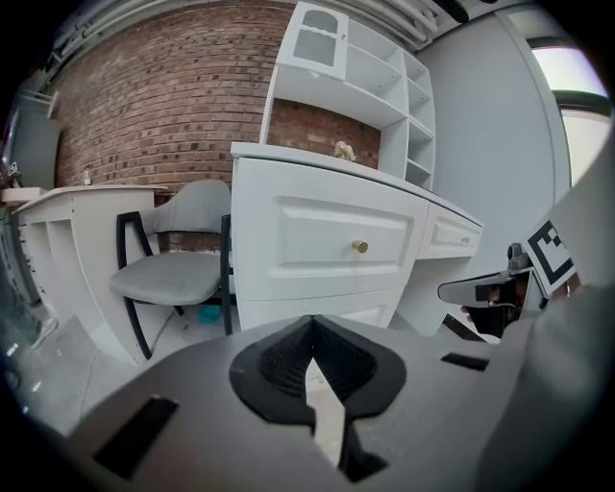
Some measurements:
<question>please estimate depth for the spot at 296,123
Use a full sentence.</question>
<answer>In camera coordinates, the spot at 296,123 has a depth of 70.1 cm.</answer>
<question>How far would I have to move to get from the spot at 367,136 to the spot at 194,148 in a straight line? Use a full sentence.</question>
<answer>The segment joining the spot at 367,136 and the spot at 194,148 has a length of 108.8 cm.</answer>
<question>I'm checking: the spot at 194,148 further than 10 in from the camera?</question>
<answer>Yes.</answer>
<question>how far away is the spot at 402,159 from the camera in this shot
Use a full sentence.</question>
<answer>Measured from the camera, the spot at 402,159 is 64.5 cm away.</answer>
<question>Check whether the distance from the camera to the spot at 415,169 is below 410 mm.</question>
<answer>No.</answer>
